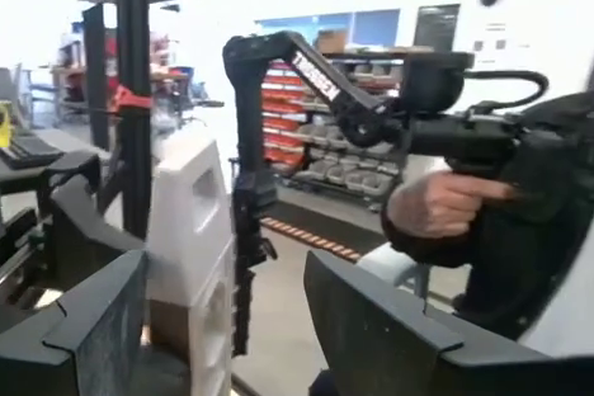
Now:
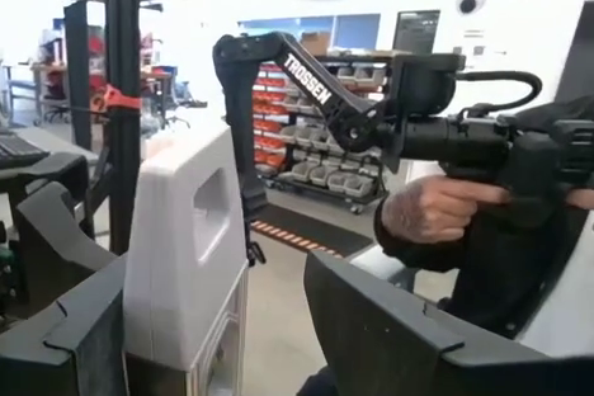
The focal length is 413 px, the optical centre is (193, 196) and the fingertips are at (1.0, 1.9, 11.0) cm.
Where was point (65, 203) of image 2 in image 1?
[86, 192]
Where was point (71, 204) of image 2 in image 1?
[90, 194]
